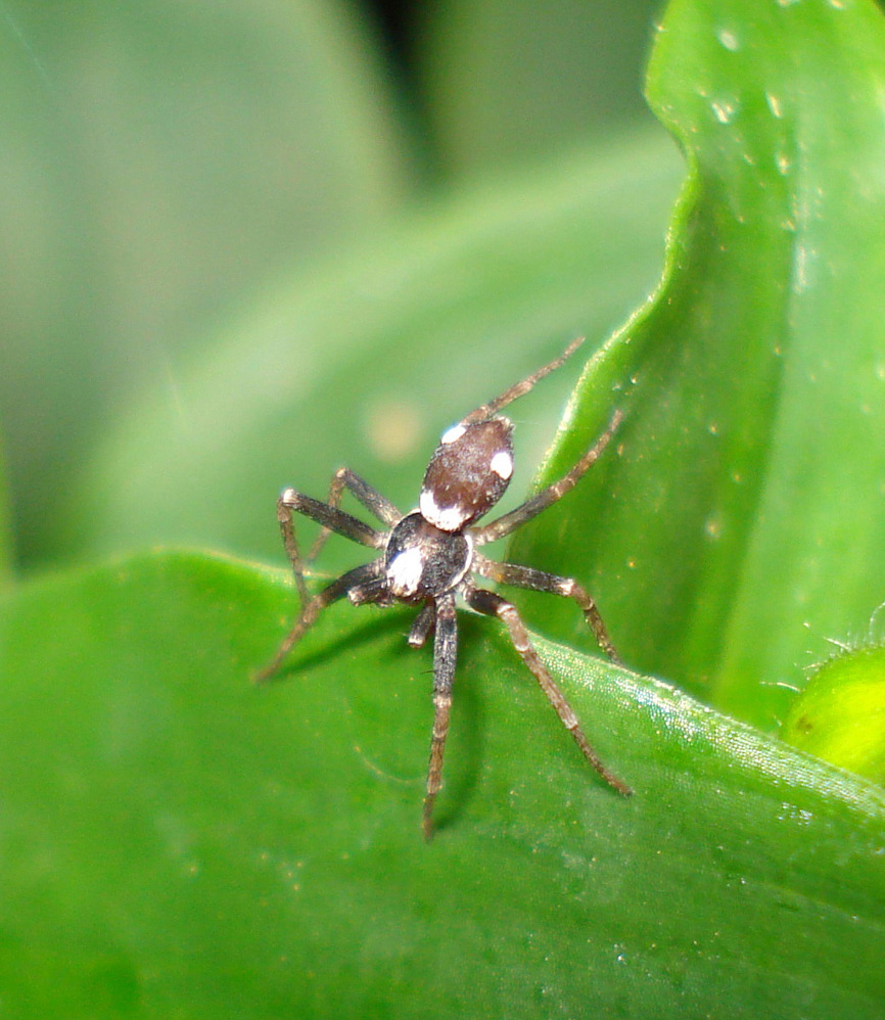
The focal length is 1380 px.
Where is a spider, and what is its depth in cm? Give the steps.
Position in the image: (448, 559)
Opposite edges: (431, 833), (444, 436)
Apparent span = √((444 - 431)² + (833 - 436)²) = 397 px
Real span ≈ 1.1 cm
Depth = focal length × real span / apparent span = 1380 × 1.1 / 397 = 3.8 cm
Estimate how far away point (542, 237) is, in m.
0.049
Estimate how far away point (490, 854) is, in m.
0.029
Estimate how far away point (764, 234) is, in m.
0.032
